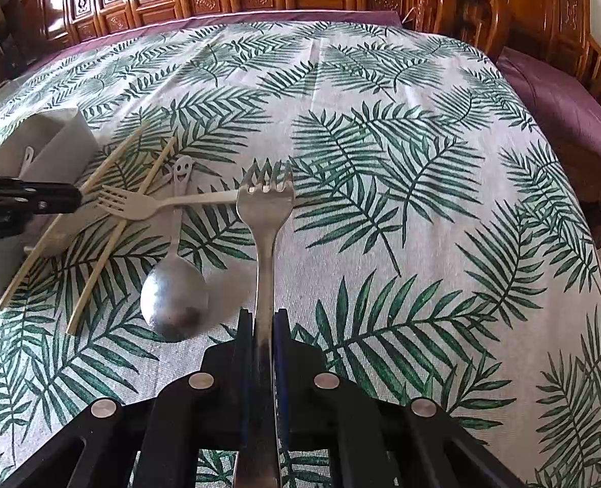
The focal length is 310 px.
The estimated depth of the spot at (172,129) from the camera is 28.0 cm.
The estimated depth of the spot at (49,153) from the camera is 20.2 cm.
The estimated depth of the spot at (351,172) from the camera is 23.7 cm.
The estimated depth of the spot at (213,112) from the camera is 29.4 cm.
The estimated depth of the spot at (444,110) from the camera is 29.6 cm.
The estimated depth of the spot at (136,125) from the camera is 29.1 cm.
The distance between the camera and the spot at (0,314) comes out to 16.2 cm.
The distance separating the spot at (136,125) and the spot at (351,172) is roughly 23.6 cm.
